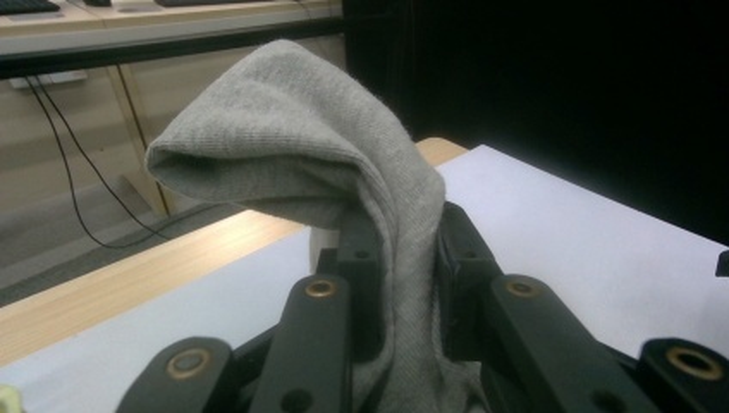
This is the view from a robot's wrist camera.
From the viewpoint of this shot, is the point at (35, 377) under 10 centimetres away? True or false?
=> False
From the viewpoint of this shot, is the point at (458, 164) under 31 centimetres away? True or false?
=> False
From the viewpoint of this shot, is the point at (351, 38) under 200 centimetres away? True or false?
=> True
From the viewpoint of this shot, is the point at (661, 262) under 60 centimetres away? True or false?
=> True
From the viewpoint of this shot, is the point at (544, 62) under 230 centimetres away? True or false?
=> True
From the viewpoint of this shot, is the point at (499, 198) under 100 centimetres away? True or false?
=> True
